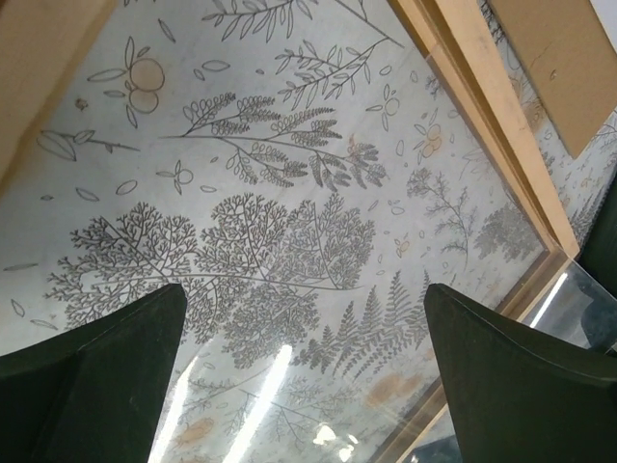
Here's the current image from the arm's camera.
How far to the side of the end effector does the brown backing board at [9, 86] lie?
Left 7.7 cm.
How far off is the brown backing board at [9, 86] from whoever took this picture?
10.7 cm.
